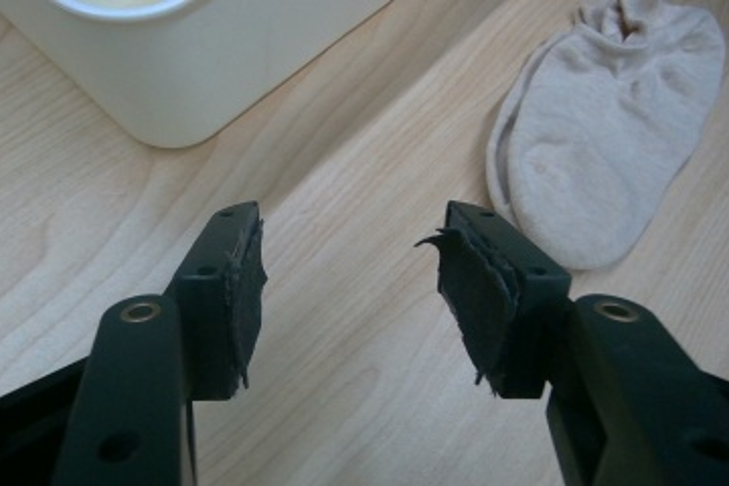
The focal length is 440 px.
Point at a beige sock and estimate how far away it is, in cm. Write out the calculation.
Pixel: (610, 102)
Endpoints: (523, 69), (682, 167)
Apparent size = sqrt((682 - 523)**2 + (167 - 69)**2) = 187 px
Real size ~ 9.2 cm
Distance = focal length * real size / apparent size = 440 * 9.2 / 187 = 21.6 cm
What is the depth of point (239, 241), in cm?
9.2
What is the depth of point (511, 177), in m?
0.204
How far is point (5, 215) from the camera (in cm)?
17.0
